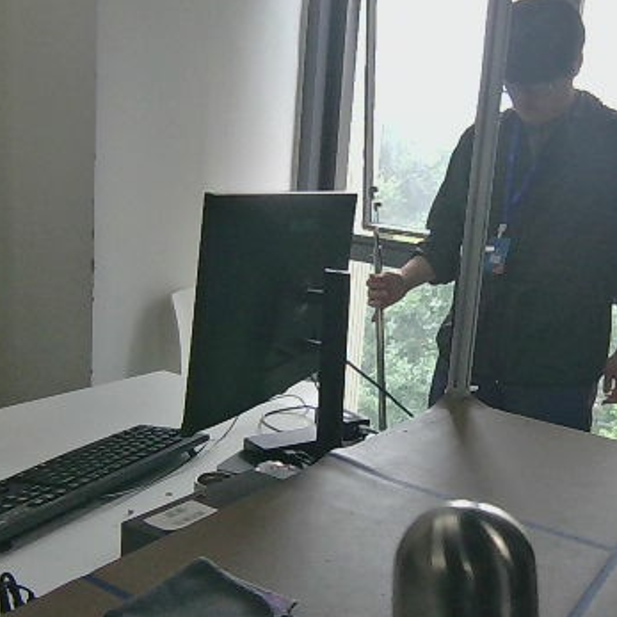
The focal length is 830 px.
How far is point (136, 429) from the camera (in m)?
1.402
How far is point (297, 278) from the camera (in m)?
1.292
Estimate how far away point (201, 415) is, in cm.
109.5
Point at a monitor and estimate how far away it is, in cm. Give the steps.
Pixel: (271, 294)
Edge pixels: (264, 401), (276, 193)
Size in pixels = sqrt((276 - 264)^2 + (401 - 193)^2) = 208 px
Real size ≈ 31.1 cm
Depth = focal length * real size / size in pixels = 830 * 31.1 / 208 = 124.1 cm
